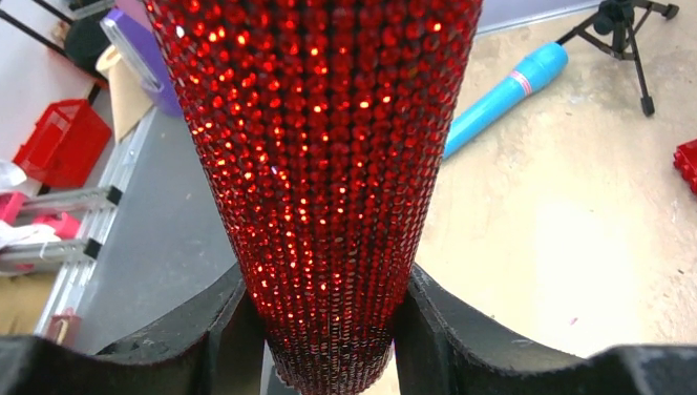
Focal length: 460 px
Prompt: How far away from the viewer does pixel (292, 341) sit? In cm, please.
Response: Roughly 7.6 cm from the viewpoint.

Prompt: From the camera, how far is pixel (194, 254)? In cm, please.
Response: Approximately 68.6 cm.

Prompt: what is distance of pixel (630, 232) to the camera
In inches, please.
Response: Approximately 18.6 in.

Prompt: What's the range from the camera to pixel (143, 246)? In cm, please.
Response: It's 74.1 cm away.

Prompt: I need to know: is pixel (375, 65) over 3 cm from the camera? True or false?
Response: True.

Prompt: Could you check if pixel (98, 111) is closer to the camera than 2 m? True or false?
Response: False.

